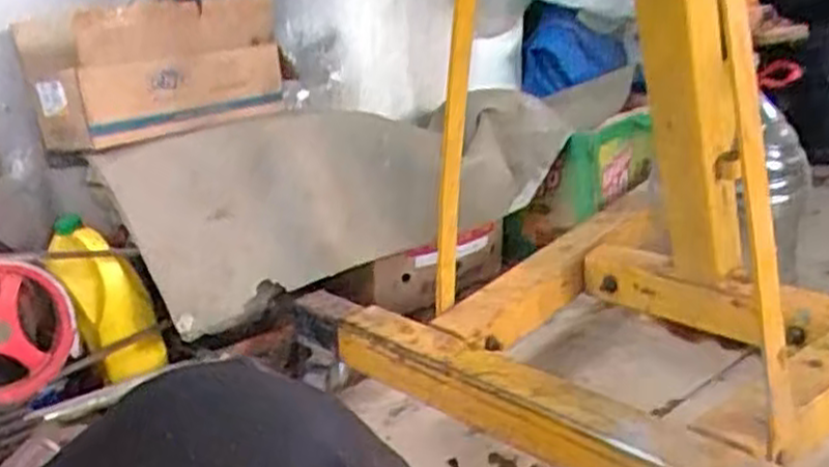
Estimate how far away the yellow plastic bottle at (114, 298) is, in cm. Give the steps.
Opposite edges: (62, 214), (143, 373)
Actual span ≈ 25.9 cm
Span in the image = √((143 − 62)² + (373 − 214)²) = 178 px
Focal length ≈ 820 px
Distance from the camera = focal length × actual span ÷ span in the image = 820 × 25.9 ÷ 178 = 119.3 cm
